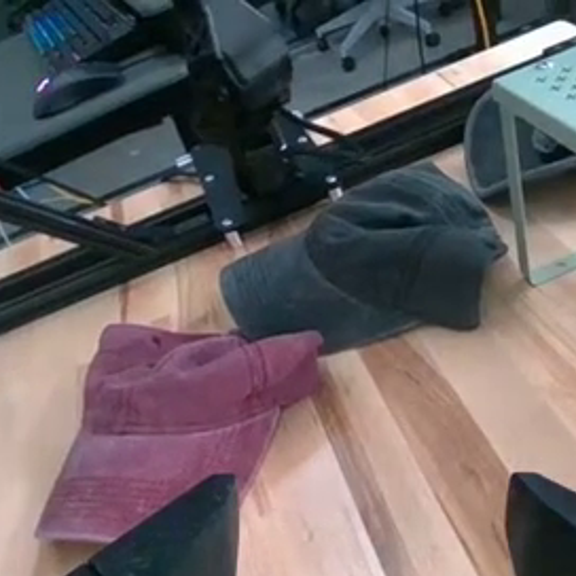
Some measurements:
Straight-line distance, the maroon hat at (x=168, y=414) to the dark hat at (x=369, y=255): 18.2 cm.
In this image, the depth of the maroon hat at (x=168, y=414) is roughly 43.6 cm.
Based on the photo, the length of the dark hat at (x=369, y=255) is estimated at 21.7 cm.
